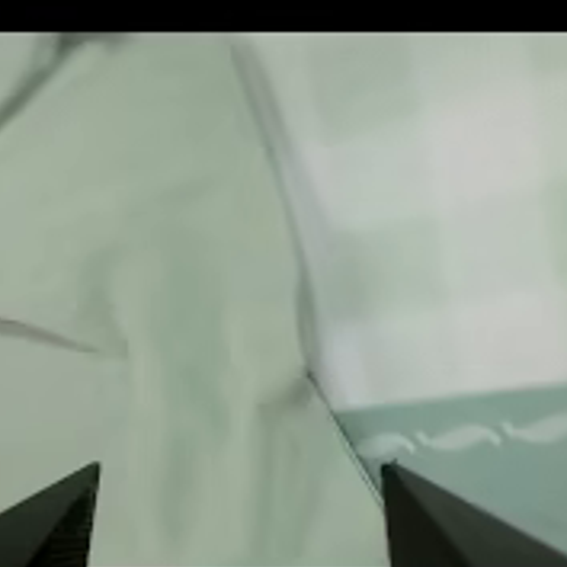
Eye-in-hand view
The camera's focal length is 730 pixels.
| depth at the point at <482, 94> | 28.3 centimeters. |
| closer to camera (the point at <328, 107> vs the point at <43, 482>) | The point at <328, 107>. |
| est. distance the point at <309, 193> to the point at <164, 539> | 21.1 centimeters. |
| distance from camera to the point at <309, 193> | 31.9 centimeters. |
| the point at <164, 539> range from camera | 39.6 centimeters. |
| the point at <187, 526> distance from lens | 38.7 centimeters. |
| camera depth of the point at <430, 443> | 31.4 centimeters. |
